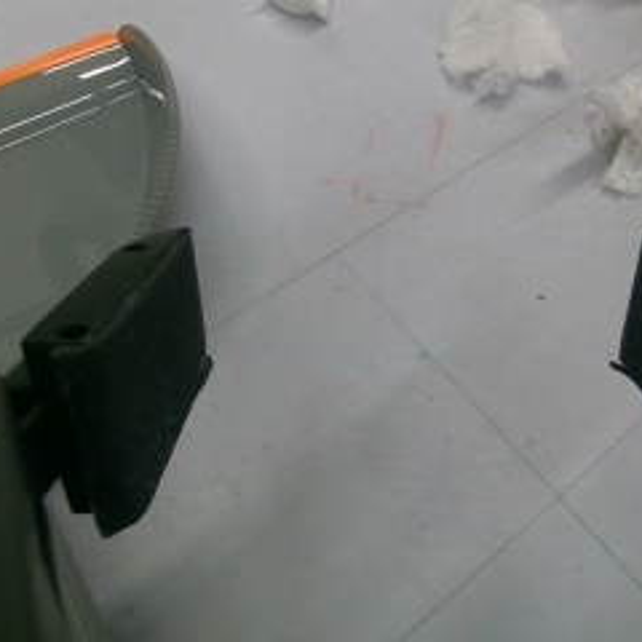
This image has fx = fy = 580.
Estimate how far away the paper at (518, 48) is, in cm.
22.2
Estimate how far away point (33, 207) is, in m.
0.185
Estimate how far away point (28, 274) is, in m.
0.173
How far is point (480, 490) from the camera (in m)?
0.143
